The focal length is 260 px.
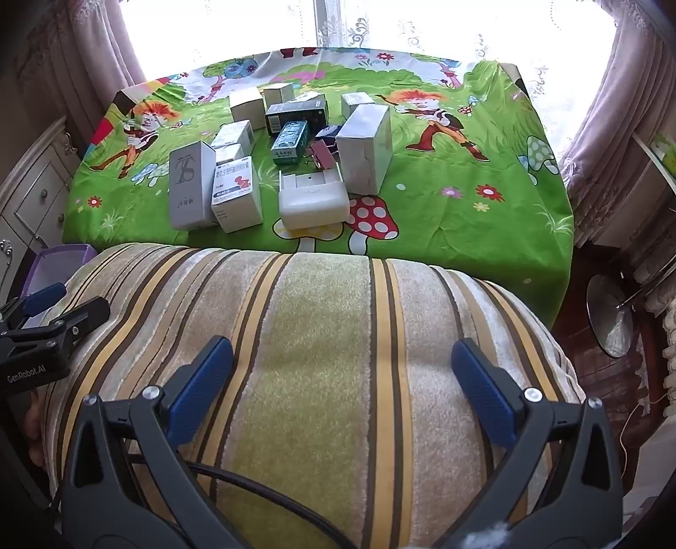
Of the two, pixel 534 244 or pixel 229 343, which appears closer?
pixel 229 343

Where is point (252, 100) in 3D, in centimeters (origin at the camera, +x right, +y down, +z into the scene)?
(-13.2, -23.9, 31.5)

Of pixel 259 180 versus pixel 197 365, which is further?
pixel 259 180

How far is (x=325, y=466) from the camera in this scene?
0.230 feet

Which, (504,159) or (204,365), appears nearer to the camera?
(204,365)

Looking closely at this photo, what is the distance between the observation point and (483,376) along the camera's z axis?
0.079 metres

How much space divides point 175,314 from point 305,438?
0.327 ft

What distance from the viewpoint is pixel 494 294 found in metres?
0.156

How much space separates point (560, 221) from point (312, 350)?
0.315m

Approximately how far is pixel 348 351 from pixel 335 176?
20.2 centimetres

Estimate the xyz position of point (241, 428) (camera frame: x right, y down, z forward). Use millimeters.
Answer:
(-39, 65, 80)

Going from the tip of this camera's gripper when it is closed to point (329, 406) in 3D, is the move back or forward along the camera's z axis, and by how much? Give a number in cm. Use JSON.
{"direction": "back", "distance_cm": 4.1}

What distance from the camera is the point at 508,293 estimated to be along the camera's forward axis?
0.166 metres

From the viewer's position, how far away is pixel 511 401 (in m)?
0.062

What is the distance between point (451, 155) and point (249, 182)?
0.826 ft

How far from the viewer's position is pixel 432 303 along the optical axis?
0.135m

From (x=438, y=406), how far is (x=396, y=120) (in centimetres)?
38.8

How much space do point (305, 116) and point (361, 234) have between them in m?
0.199

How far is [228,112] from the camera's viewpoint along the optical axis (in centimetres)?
41.7

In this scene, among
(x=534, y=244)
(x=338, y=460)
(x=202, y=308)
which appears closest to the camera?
(x=338, y=460)

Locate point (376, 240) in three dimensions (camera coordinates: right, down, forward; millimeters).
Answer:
(30, -19, 225)

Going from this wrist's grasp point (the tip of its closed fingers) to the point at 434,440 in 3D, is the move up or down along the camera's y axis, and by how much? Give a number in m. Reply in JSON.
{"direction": "down", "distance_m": 0.030}

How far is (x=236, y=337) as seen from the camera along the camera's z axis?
115 millimetres

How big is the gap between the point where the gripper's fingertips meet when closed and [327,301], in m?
0.019

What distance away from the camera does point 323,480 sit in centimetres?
6.6

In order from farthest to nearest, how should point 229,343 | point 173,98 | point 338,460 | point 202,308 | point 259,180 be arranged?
point 173,98 → point 259,180 → point 202,308 → point 229,343 → point 338,460

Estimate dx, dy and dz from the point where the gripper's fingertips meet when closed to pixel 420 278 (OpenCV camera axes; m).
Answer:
(0.047, -0.027, 0.025)
